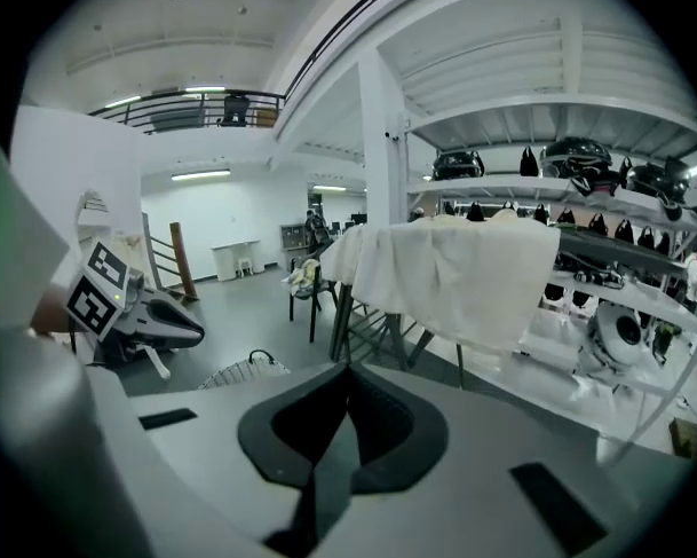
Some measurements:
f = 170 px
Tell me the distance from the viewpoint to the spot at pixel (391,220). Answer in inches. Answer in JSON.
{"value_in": 43.6}
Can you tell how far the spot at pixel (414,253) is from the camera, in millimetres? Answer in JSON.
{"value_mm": 320}
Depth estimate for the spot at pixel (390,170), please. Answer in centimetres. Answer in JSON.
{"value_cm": 100.6}
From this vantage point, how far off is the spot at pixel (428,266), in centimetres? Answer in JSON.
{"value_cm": 30.2}
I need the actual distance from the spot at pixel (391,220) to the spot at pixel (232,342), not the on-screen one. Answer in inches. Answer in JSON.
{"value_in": 67.2}
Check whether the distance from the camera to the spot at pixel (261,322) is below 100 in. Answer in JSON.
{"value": true}
